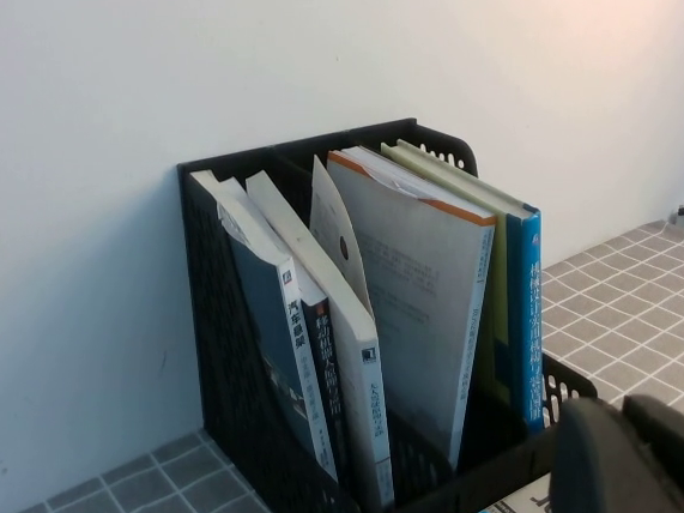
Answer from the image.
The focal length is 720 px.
Q1. If I'm looking through this camera, how far away is the surface at x=577, y=325 (cm)? Tell me briefly.
A1. The surface at x=577, y=325 sits about 87.8 cm away.

Q2. Please tell me the depth of the surface at x=663, y=74 as seen from the camera. (Unit: cm) Tell me briefly.
A2. It's 99.0 cm away.

Q3. Give me the range from the camera to the surface at x=349, y=143. (Unit: cm) Tell me briefly.
A3. Roughly 68.9 cm from the viewpoint.

Q4. Report the point-to-point distance between the surface at x=349, y=143 and the surface at x=663, y=74. (Unit: cm) Tell me briefly.
A4. 53.7 cm

Q5. If I'm looking through this camera, how far away is the surface at x=416, y=91 (cm)? Tell me briefly.
A5. About 73.2 cm from the camera.

Q6. Work out how far the surface at x=424, y=439 is from the camera's viewpoint. (Unit: cm) Tell me briefly.
A6. Maybe 56.9 cm.

Q7. What's the distance from my viewpoint to the surface at x=36, y=488 (cm)? Tell me briefly.
A7. Around 63.4 cm.

